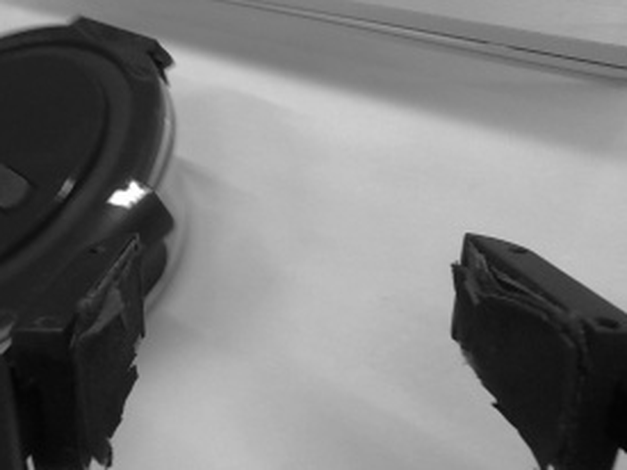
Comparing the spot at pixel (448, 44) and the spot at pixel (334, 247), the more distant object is the spot at pixel (448, 44).
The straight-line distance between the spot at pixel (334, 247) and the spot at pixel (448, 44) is 12.6 cm.
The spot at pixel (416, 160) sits 22.1 cm from the camera.
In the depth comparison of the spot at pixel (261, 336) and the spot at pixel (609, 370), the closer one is the spot at pixel (609, 370).
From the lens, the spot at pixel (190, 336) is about 19.0 cm away.
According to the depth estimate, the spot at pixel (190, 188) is 23.2 cm from the camera.
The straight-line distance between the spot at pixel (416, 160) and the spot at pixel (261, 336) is 10.1 cm.
